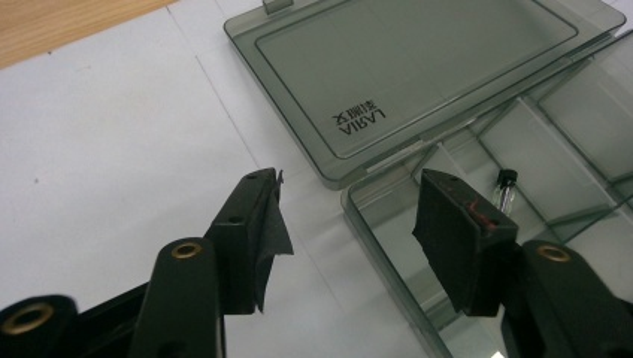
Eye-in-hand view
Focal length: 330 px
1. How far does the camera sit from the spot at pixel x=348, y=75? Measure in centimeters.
20.7 centimeters
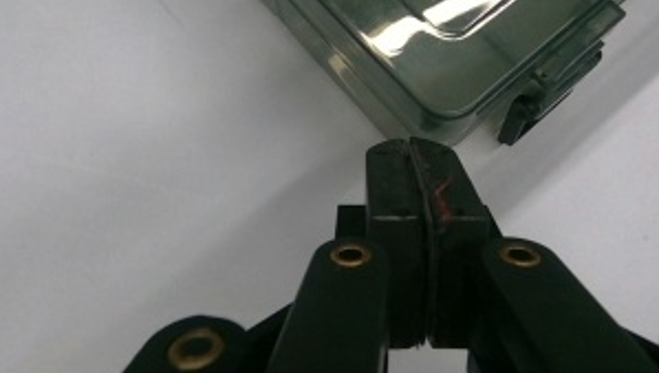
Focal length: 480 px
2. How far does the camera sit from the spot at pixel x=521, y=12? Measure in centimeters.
9.7 centimeters
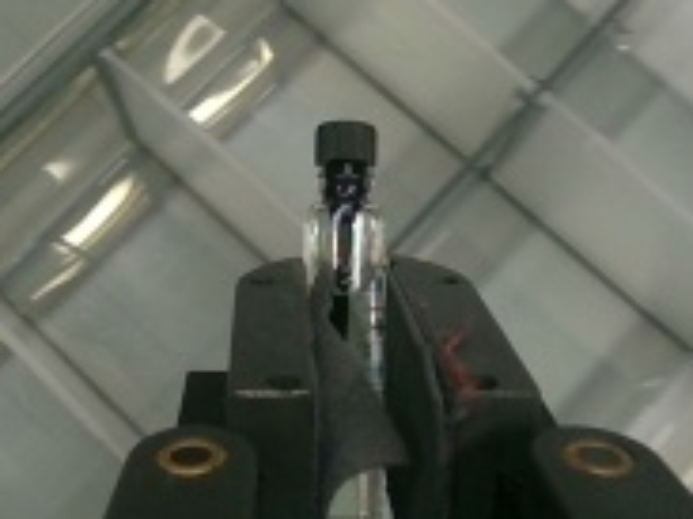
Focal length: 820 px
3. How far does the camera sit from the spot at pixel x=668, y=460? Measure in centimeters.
18.1 centimeters
